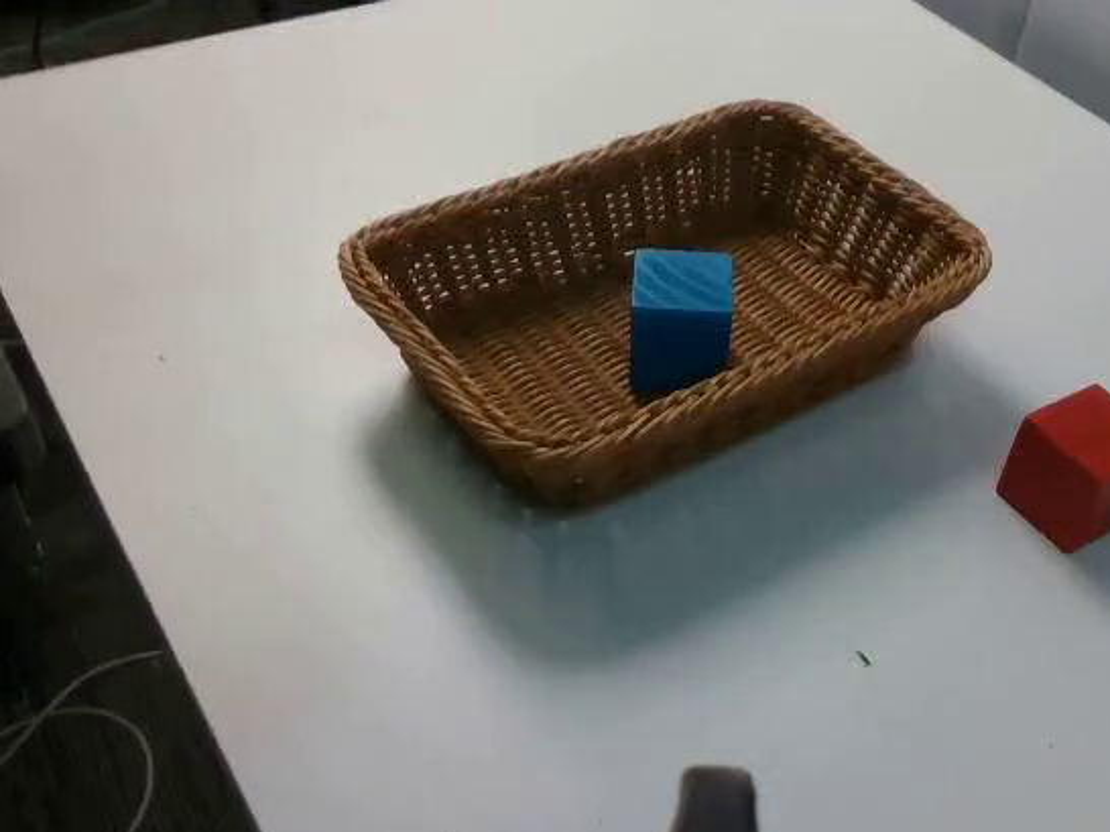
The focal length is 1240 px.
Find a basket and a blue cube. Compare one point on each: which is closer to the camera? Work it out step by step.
Basket: at (495, 283), depth ~ 67.0 cm
Blue cube: at (680, 285), depth ~ 60.7 cm
Compare the depths: 60.7 < 67.0
Closer: blue cube
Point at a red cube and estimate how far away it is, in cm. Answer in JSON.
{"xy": [1086, 458], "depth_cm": 56.3}
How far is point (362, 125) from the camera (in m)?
0.815
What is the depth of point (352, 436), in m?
0.610
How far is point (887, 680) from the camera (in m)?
0.530
